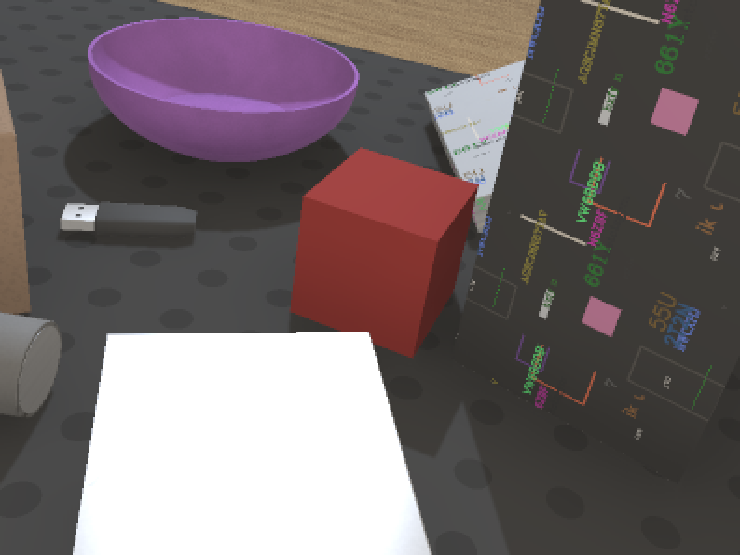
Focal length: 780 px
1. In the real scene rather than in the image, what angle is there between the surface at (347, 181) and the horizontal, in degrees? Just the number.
0
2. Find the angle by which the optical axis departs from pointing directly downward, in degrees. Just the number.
56
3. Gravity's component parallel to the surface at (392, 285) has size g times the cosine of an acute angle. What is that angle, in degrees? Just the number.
0
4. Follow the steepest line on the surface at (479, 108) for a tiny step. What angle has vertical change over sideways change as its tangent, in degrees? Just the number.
26
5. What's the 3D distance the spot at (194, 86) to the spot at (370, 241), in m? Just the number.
0.21
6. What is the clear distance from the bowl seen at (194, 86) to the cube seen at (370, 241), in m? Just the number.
0.05
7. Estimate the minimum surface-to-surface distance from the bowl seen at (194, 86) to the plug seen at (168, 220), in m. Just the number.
0.03
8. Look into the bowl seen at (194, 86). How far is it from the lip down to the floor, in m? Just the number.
0.03
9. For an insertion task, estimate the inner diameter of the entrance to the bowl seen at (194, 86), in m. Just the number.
0.12
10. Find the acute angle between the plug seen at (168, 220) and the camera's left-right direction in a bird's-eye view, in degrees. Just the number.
8
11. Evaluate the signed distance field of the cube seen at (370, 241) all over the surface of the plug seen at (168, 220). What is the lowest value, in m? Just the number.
0.05
